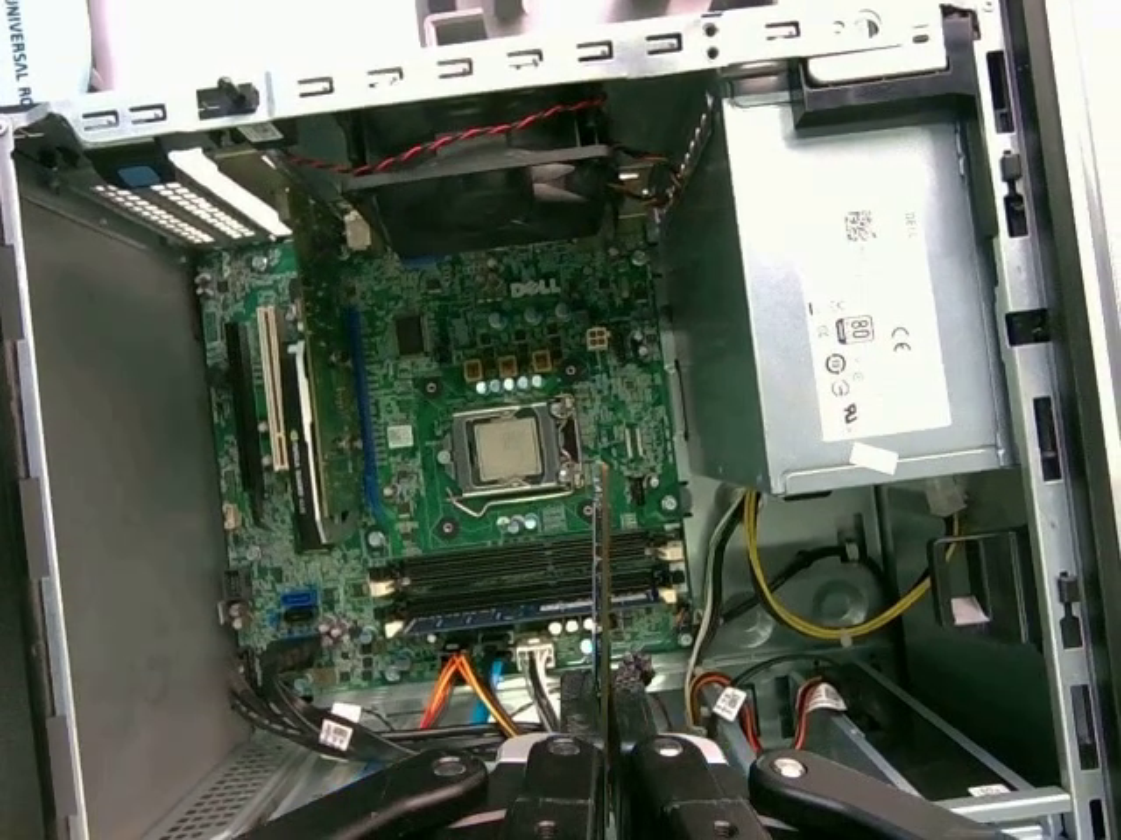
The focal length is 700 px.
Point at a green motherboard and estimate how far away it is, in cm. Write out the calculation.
Location: (461, 394)
Endpoints: (219, 460), (671, 423)
Size in the image = √((671 − 219)² + (460 − 423)²) = 454 px
Real size ≈ 24.2 cm
Distance = focal length × real size ÷ size in the image = 700 × 24.2 ÷ 454 = 37.3 cm
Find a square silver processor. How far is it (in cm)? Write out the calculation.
Location: (512, 450)
Endpoints: (453, 460), (579, 440)
Size in the image = √((579 − 453)² + (460 − 440)²) = 128 px
Real size ≈ 6.7 cm
Distance = focal length × real size ÷ size in the image = 700 × 6.7 ÷ 128 = 36.6 cm
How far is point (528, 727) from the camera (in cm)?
32.6
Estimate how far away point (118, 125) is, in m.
0.215
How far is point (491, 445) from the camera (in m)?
0.365
